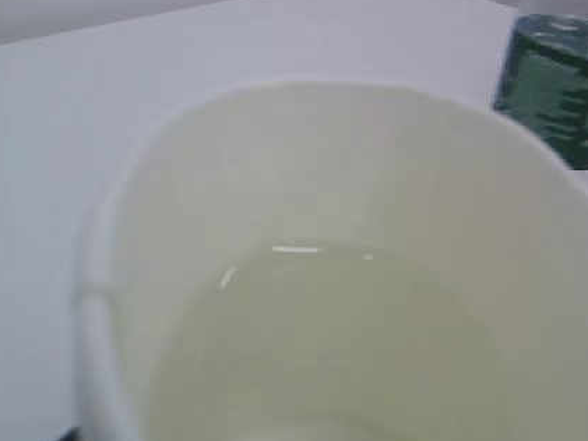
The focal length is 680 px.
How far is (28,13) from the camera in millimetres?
443

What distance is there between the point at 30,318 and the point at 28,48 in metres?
0.23

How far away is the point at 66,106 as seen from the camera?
353mm

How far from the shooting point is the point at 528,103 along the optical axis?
0.30 m

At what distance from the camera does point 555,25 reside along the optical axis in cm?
28.4

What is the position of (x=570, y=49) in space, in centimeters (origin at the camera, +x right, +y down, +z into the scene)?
(11.4, -7.1, 28.1)

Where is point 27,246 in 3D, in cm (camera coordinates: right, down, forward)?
(-10.0, 1.0, 26.3)

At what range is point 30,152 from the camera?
1.033 feet

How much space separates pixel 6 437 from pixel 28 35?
32.4cm

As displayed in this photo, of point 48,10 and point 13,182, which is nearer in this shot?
point 13,182

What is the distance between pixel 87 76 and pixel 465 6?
1.087 ft

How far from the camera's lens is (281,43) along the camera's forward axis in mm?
456

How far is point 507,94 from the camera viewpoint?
12.12 inches

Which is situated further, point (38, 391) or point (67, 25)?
point (67, 25)

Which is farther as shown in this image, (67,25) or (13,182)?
(67,25)

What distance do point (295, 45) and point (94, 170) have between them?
0.20 meters

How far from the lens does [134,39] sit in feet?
1.42

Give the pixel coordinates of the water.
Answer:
[331, 378]
